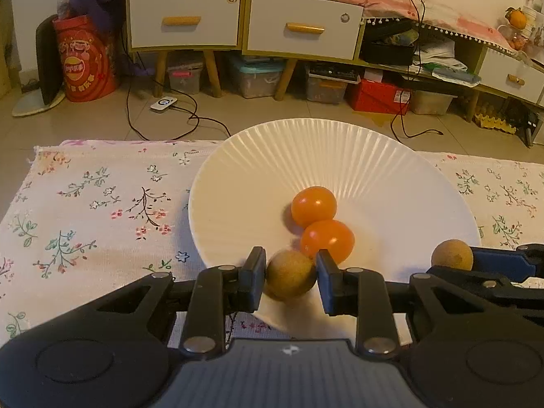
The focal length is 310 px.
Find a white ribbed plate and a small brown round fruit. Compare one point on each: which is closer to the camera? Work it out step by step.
White ribbed plate: pixel (259, 167), depth ≈ 23.9 cm
Small brown round fruit: pixel (290, 274), depth ≈ 13.9 cm
Comparison: 13.9 < 23.9
Closer to the camera: small brown round fruit
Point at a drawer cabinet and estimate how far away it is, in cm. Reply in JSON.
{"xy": [242, 20], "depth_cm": 83.9}
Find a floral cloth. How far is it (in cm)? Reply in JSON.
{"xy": [94, 200], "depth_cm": 21.8}
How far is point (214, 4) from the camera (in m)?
0.791
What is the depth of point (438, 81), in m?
1.036
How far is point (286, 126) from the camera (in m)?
0.265
